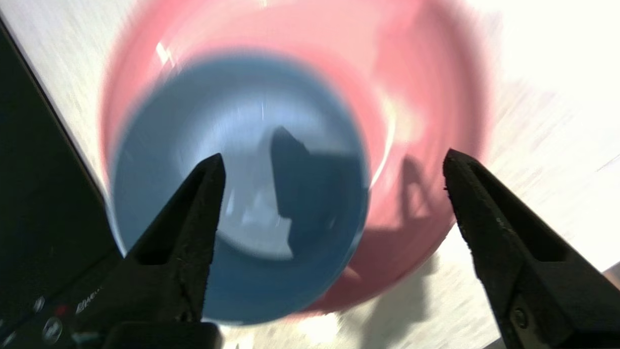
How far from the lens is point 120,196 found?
0.498 ft

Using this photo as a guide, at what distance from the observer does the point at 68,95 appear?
239 mm

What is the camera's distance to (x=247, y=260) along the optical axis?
0.592ft

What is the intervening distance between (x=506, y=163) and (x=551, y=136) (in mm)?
26

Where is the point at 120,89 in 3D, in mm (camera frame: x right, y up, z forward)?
(-126, 57, 218)

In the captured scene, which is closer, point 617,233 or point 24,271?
point 617,233

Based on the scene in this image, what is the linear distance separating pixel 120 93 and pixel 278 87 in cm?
11.5

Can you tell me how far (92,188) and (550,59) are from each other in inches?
11.35

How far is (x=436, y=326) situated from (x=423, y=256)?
0.038 m

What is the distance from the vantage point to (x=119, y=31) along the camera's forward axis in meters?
0.237

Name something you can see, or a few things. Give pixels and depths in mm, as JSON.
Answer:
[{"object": "salmon-pink plate", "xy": [428, 95], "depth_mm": 182}, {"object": "pale blue bowl", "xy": [237, 186], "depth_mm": 193}]

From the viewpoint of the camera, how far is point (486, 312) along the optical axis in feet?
0.546

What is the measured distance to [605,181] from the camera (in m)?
0.163

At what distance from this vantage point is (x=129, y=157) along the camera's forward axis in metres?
0.159

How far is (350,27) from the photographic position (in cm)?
19.7

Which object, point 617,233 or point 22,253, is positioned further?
point 22,253

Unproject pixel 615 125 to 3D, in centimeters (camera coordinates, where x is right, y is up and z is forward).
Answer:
(15.4, 2.5, 16.6)
